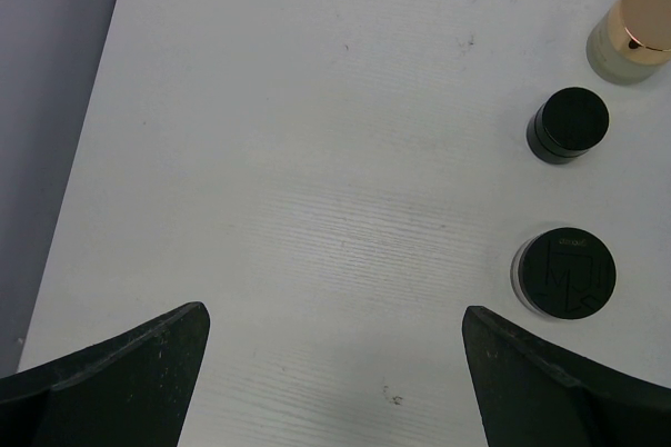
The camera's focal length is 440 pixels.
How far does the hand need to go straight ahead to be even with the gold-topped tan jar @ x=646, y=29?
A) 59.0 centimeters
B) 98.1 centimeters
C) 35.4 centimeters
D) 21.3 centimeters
D

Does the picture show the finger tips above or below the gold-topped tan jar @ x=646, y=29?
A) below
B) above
A

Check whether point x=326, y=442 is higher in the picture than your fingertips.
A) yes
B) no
B

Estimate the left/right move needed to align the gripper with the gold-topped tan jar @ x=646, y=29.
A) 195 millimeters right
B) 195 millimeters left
A

